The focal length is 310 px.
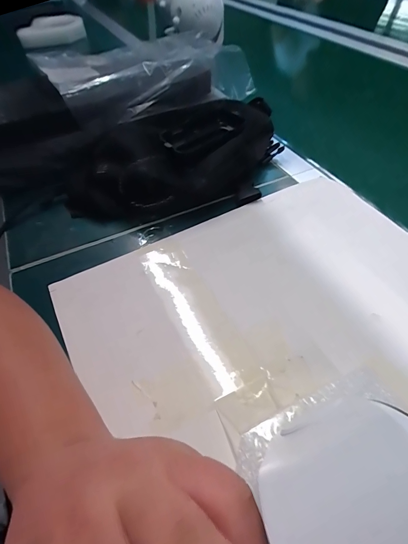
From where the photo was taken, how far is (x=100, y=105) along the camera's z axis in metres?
0.395

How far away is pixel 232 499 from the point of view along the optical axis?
0.329ft

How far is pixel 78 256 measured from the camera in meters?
0.337

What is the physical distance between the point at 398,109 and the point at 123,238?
1190mm

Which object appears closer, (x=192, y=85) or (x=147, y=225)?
(x=147, y=225)

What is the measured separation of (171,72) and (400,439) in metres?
0.433

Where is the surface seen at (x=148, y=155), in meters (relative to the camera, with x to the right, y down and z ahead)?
(-0.063, -0.133, 0.359)

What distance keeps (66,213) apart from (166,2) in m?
0.663

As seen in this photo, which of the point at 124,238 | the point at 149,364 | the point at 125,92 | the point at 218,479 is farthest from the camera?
the point at 125,92

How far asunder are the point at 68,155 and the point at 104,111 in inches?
2.83

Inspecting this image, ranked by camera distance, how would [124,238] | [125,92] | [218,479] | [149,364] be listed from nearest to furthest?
1. [218,479]
2. [149,364]
3. [124,238]
4. [125,92]

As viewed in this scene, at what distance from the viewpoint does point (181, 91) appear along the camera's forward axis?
0.414m

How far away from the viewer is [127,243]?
1.134ft

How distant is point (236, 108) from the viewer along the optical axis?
1.381 feet

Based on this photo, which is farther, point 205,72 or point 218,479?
point 205,72

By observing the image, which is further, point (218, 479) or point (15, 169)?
point (15, 169)

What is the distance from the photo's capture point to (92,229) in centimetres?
35.9

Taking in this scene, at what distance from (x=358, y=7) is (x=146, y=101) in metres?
1.444

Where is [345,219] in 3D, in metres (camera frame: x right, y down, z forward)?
(0.151, -0.056, 0.336)

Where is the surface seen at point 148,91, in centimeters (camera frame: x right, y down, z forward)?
(-7.0, -22.7, 39.6)

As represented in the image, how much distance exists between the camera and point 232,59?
423 mm

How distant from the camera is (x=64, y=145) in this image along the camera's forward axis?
1.301ft

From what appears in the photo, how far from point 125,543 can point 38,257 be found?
0.302 m
